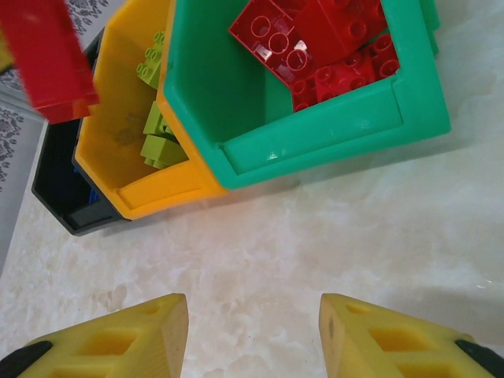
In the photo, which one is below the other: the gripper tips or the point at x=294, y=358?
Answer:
The point at x=294, y=358.
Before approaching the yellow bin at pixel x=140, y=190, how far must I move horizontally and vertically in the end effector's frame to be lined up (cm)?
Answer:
8.5cm left and 2.9cm down.
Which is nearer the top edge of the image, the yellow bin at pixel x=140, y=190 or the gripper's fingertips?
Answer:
The yellow bin at pixel x=140, y=190.
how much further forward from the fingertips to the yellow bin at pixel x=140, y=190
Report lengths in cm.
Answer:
14.5cm.
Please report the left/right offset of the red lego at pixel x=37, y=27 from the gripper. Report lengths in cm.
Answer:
8.2cm left.
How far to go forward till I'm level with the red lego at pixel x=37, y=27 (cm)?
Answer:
6.4cm.
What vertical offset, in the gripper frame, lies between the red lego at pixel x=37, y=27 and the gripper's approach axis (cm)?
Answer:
7.8cm up.
